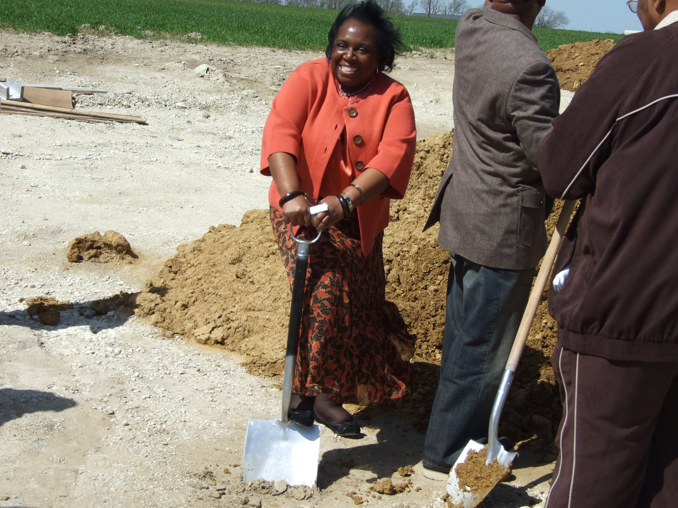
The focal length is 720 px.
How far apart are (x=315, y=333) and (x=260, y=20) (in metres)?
28.1

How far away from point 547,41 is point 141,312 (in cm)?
3000

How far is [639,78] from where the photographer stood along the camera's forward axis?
5.59 feet

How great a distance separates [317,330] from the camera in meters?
2.87

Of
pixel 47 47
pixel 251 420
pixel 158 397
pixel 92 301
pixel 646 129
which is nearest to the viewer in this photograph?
pixel 646 129

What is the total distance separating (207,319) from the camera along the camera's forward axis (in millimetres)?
4363

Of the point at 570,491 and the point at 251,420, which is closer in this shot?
the point at 570,491

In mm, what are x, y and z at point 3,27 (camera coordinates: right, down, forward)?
(-7144, -4829, 15431)

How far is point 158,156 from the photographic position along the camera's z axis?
8420 millimetres

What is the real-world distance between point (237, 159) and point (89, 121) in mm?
2431

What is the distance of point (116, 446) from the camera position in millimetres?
3052

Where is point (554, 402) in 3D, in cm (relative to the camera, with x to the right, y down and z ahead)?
(107, 74, 360)

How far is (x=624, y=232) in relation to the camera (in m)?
1.76

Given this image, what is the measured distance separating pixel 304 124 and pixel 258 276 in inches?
71.7

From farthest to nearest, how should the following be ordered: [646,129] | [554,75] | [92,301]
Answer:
[92,301]
[554,75]
[646,129]

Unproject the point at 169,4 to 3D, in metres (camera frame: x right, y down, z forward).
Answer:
(-7.80, -11.50, 33.44)

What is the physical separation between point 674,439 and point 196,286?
3295 mm

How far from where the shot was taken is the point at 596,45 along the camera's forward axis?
1007 cm

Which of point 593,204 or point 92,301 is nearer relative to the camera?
point 593,204

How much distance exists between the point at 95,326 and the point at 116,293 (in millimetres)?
486

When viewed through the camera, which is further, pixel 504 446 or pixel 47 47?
pixel 47 47

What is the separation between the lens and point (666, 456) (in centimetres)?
198

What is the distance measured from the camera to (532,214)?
258 centimetres
